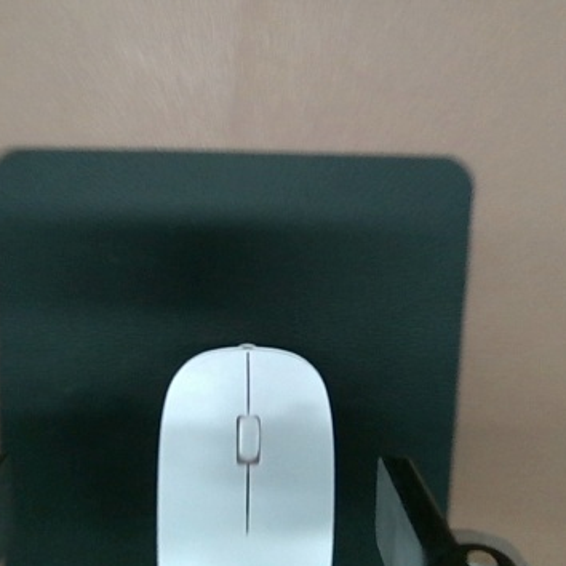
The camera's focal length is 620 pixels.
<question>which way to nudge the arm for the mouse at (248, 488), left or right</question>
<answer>right</answer>
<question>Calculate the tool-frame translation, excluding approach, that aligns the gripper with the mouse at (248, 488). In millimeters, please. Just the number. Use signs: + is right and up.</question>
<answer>(15, -25)</answer>
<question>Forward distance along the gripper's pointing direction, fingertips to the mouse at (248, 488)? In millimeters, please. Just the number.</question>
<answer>39</answer>
